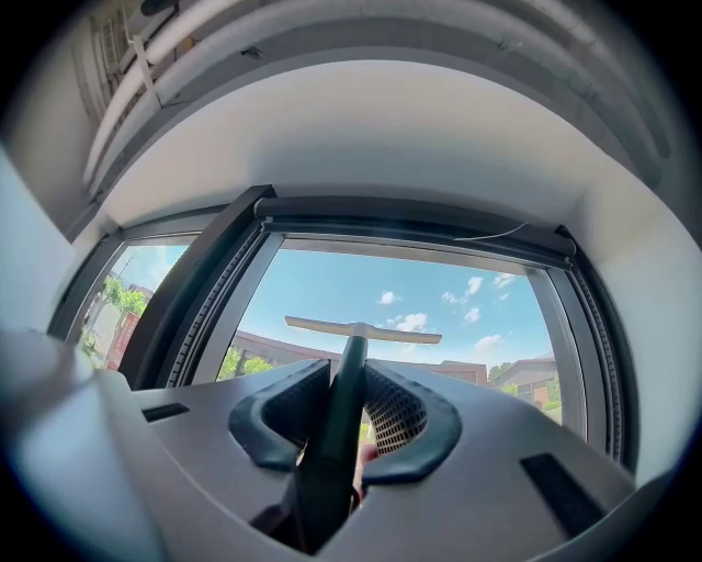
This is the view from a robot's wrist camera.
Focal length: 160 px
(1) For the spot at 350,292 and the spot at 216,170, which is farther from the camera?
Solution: spot at 216,170
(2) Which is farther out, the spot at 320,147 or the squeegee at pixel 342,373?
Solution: spot at 320,147
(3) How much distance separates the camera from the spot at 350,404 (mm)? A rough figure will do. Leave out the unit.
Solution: 82
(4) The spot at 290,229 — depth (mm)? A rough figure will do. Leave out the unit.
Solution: 326
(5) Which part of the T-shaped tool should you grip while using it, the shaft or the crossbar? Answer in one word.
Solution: Shaft
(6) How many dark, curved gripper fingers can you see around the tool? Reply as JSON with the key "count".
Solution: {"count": 2}
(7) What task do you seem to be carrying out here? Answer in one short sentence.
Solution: Cleaning a window with a squeegee.
